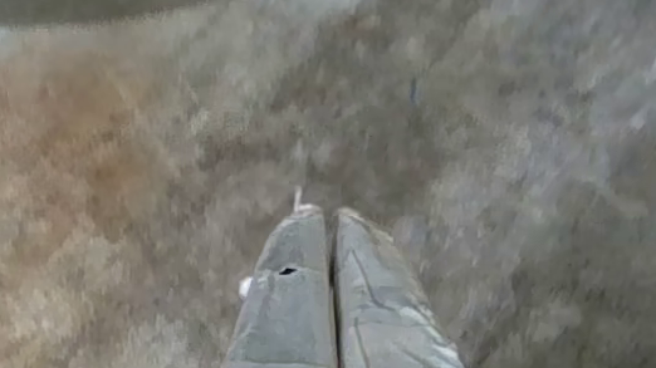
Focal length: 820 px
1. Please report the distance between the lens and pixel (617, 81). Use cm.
64.7 centimeters, roughly.
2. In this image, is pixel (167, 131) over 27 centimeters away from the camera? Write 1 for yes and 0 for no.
1
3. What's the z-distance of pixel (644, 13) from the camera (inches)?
Estimated at 26.0 inches.
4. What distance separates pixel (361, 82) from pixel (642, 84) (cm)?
That's roughly 21.2 centimeters.
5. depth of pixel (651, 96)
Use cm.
64.7 centimeters.
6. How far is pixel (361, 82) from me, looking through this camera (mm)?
630 millimeters.
